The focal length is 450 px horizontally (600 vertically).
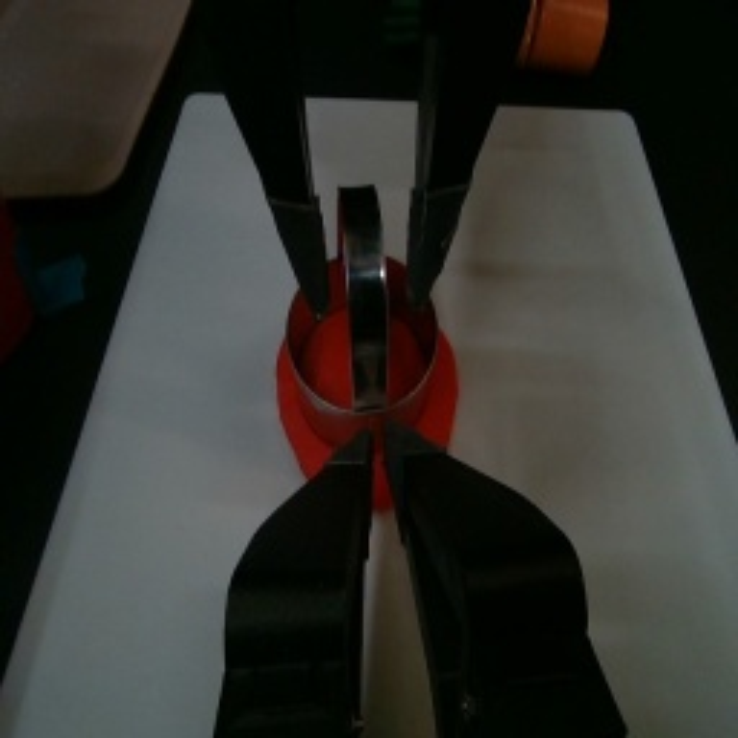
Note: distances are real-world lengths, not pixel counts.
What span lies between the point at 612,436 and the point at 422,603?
119 millimetres

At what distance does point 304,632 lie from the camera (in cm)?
6.9

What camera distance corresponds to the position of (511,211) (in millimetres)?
237

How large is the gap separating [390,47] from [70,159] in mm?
200

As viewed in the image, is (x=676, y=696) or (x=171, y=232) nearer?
(x=676, y=696)

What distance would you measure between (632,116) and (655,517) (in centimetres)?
19.4

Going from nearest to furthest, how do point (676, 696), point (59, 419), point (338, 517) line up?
point (338, 517) < point (676, 696) < point (59, 419)

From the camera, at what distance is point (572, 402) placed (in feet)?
0.634

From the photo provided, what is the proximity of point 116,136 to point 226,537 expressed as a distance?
0.642 feet

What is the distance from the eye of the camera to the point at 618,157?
255 millimetres

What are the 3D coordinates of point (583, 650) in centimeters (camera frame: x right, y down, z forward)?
(3.4, 3.3, 7.1)

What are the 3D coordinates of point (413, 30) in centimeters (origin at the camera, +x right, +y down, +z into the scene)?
(2.6, -16.3, 28.1)

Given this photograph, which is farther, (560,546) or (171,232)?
(171,232)

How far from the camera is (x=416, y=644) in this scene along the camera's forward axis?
15.1 cm

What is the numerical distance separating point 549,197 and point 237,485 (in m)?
0.193

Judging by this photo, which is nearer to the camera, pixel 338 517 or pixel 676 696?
pixel 338 517

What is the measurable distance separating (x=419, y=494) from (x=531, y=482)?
0.096 metres

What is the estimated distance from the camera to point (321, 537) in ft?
0.272

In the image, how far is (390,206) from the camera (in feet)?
0.777

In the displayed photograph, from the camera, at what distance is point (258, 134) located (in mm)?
117

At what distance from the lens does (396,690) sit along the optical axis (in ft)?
0.478

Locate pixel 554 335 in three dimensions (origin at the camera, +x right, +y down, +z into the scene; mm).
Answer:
(84, -14, 207)

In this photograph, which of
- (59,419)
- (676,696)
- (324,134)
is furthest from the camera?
(324,134)
